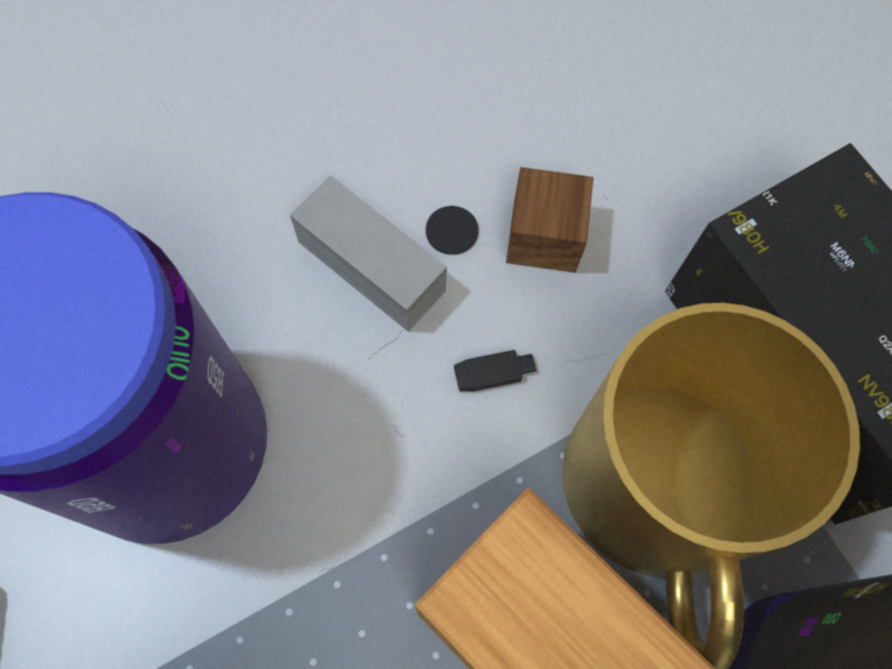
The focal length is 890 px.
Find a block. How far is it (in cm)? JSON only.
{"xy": [369, 253], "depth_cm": 37.6}
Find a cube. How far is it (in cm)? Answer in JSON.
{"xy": [550, 219], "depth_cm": 37.7}
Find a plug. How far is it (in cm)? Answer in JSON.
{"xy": [492, 370], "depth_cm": 38.1}
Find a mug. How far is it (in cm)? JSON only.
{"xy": [711, 456], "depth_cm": 37.2}
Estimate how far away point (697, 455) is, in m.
0.37
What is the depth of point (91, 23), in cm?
44.6
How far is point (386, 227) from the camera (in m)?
0.38
